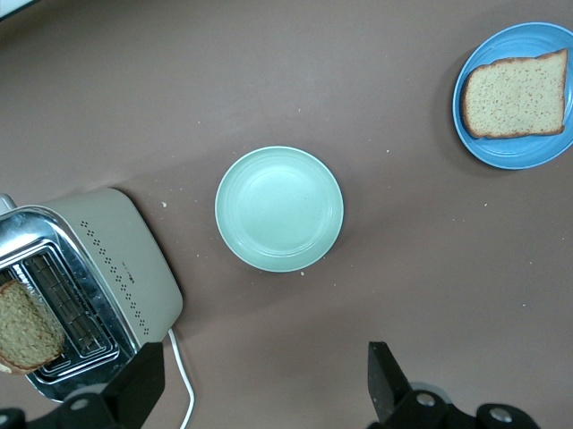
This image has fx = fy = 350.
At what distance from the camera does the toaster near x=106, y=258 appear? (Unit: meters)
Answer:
0.434
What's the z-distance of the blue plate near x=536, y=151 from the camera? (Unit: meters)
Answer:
0.510
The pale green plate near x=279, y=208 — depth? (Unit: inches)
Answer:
21.8
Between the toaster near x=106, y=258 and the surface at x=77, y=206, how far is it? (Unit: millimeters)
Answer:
75
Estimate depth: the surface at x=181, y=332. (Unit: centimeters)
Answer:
61.7
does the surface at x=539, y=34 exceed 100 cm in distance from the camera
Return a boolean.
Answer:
false
